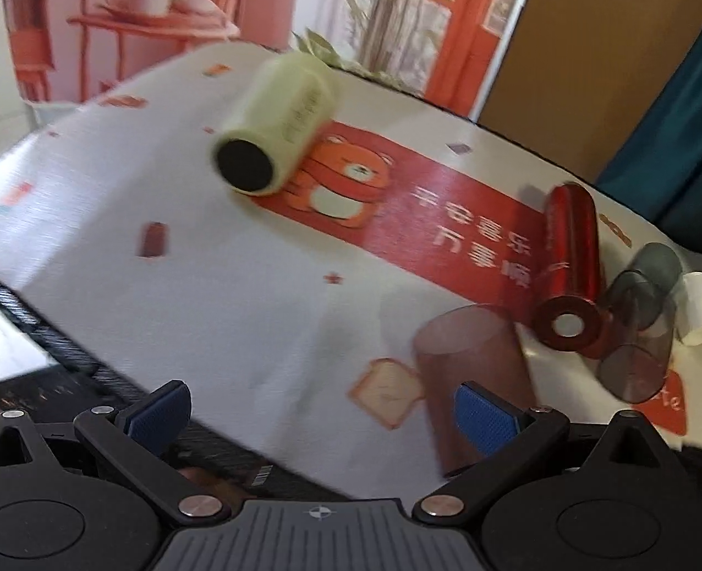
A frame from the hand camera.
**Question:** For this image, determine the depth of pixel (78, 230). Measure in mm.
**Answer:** Approximately 272 mm

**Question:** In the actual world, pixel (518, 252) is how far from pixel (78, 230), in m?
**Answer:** Approximately 0.394 m

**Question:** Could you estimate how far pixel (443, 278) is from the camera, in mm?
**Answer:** Approximately 330 mm

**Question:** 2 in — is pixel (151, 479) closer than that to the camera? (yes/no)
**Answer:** No

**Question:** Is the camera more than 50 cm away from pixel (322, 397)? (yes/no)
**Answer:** No

